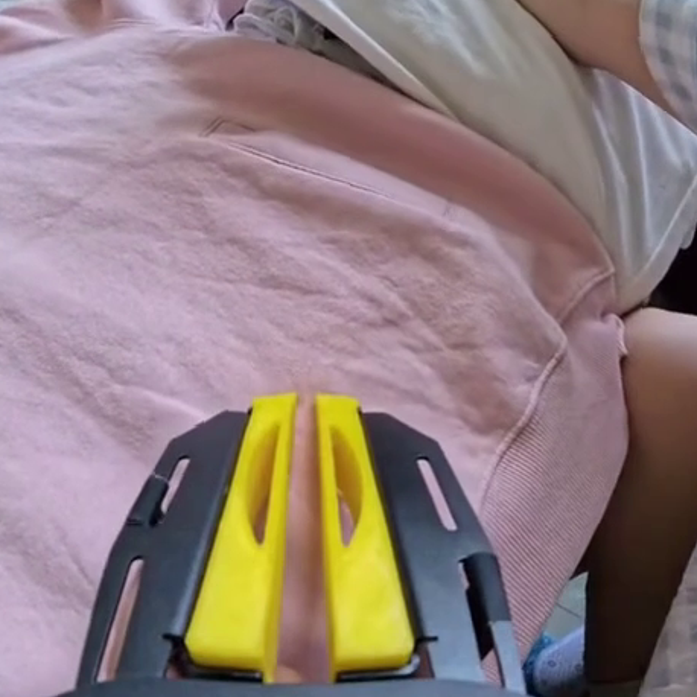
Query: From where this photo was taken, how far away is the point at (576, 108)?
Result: Roughly 0.242 m.
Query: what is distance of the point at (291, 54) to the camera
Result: 0.254 m or so.
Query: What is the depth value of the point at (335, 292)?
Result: The depth is 0.214 m.
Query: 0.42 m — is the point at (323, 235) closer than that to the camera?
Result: Yes.
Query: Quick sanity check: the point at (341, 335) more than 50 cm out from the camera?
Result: No.
